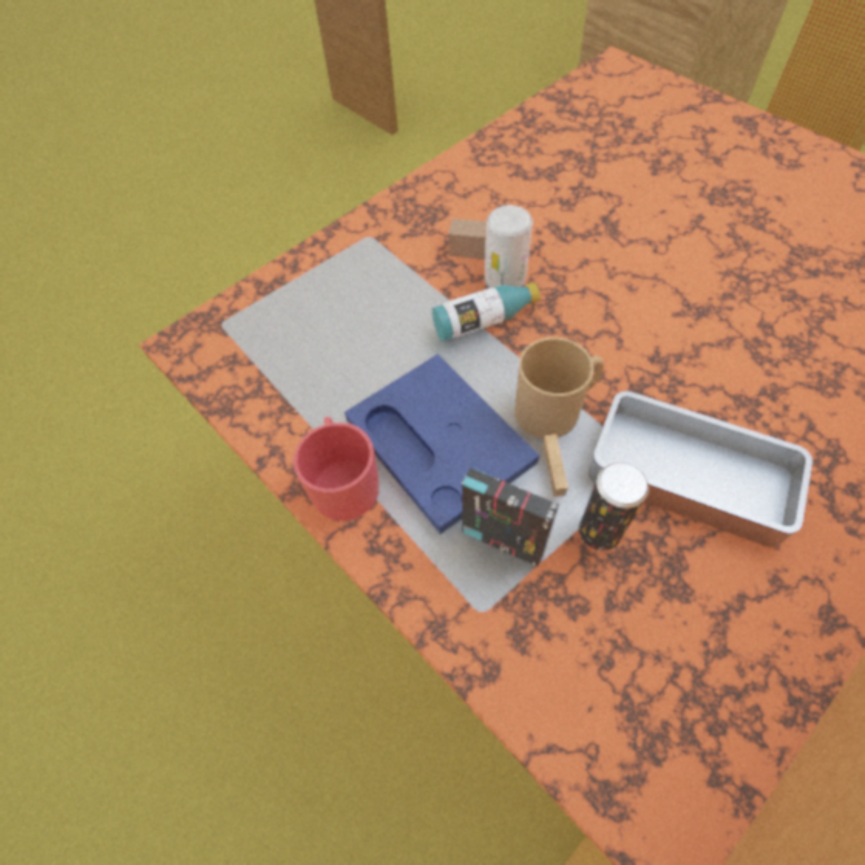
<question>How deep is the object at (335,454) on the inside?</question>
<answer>~0.08 m.</answer>
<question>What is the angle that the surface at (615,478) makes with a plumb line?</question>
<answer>~90°.</answer>
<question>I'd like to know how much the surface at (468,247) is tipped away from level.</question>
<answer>~90°.</answer>
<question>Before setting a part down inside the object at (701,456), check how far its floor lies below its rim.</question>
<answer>~0.04 m.</answer>
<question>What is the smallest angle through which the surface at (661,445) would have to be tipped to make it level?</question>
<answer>~0°.</answer>
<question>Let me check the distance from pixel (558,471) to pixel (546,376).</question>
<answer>~0.15 m.</answer>
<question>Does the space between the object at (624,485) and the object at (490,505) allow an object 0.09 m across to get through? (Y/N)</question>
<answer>N.</answer>
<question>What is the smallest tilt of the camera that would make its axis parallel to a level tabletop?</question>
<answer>~58°.</answer>
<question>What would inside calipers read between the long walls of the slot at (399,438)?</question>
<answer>~0.05 m.</answer>
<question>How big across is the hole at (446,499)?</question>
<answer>~0.04 m.</answer>
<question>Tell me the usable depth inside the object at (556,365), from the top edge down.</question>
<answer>~0.10 m.</answer>
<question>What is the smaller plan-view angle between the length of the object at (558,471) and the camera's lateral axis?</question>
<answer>~85°.</answer>
